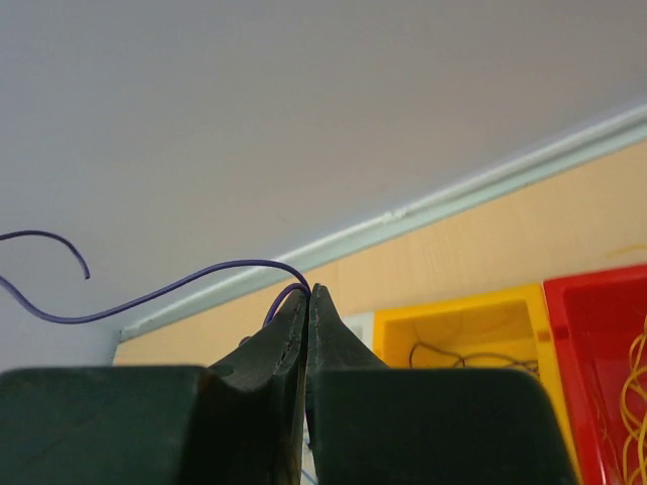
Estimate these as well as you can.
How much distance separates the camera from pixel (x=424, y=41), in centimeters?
29.7 centimeters

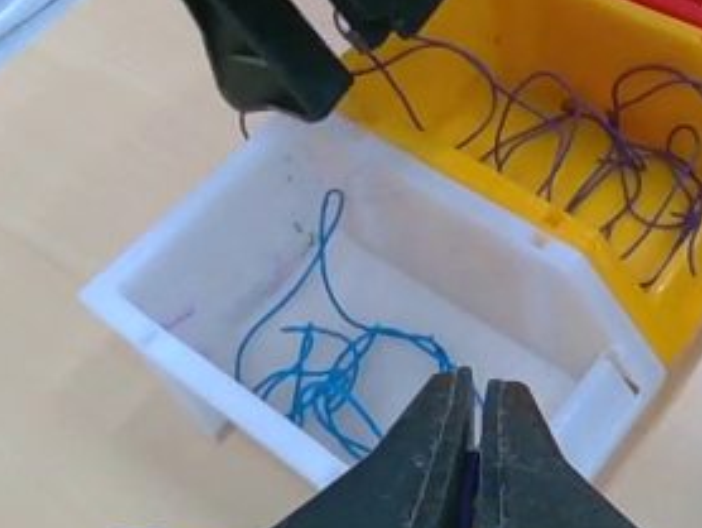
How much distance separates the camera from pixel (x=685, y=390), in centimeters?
39.2 centimeters

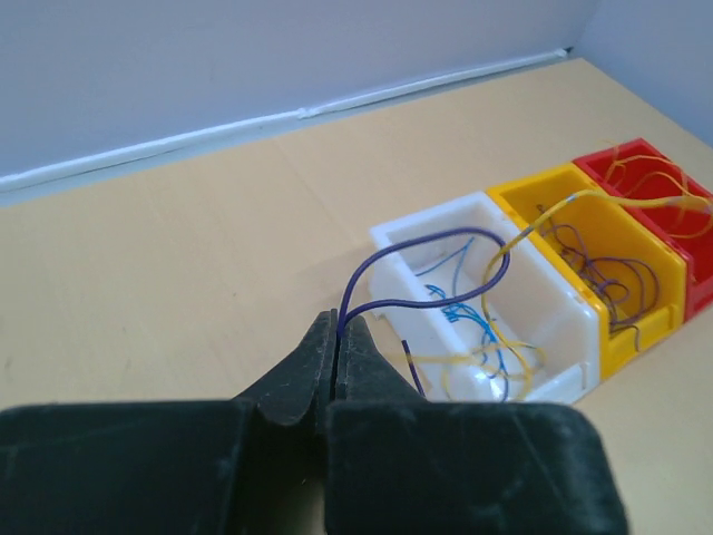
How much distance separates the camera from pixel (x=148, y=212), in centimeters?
40.6 centimeters

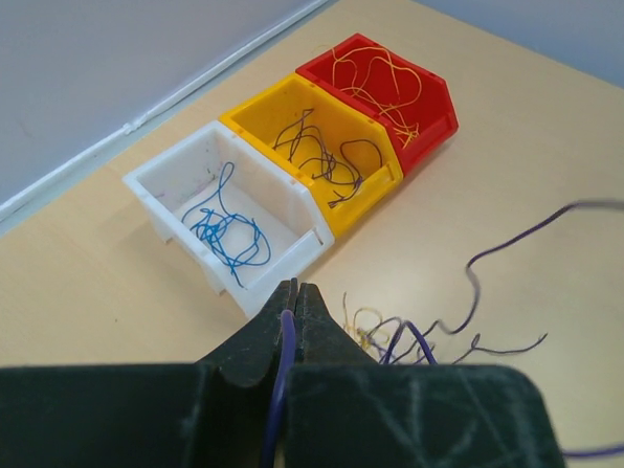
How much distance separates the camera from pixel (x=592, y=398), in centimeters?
37.5 centimeters

